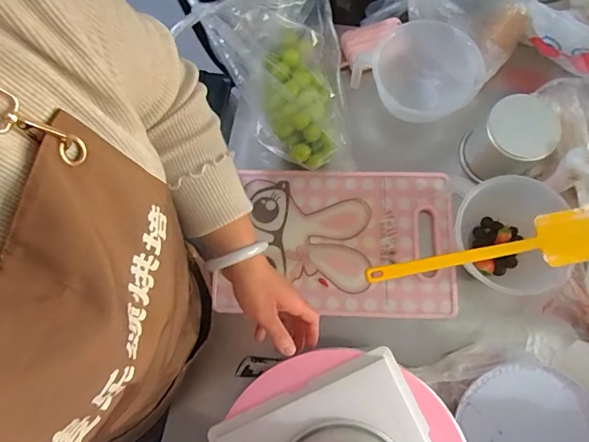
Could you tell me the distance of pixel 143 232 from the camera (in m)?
0.352

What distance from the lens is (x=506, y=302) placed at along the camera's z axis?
2.066 ft

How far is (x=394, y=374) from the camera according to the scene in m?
0.497

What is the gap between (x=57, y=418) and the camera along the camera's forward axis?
0.955 feet

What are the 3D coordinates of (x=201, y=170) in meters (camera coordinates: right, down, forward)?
(-0.098, -0.053, 0.464)

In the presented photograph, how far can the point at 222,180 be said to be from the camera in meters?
0.473

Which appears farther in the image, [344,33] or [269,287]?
[344,33]

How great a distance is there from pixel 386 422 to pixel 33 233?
0.394m

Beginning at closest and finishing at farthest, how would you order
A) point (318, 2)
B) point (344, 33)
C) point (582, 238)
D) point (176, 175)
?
1. point (176, 175)
2. point (582, 238)
3. point (318, 2)
4. point (344, 33)

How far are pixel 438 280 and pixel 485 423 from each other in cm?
19.9

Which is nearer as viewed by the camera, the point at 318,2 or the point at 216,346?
the point at 318,2

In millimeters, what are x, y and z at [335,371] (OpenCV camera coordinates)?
(48, 176, 512)

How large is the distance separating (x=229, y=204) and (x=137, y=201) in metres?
0.137

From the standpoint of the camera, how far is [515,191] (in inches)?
24.03

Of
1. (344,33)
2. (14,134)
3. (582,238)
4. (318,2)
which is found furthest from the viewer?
(344,33)

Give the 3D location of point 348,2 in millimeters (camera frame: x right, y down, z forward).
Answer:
(179, -725, 1451)

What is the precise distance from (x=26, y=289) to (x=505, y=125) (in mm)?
608

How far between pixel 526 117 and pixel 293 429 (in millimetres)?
514

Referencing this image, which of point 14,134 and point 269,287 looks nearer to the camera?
point 14,134

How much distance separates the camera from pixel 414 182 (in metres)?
0.676

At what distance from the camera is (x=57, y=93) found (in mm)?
275

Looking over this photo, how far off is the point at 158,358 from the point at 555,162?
62.0 cm

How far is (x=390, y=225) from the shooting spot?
661 millimetres
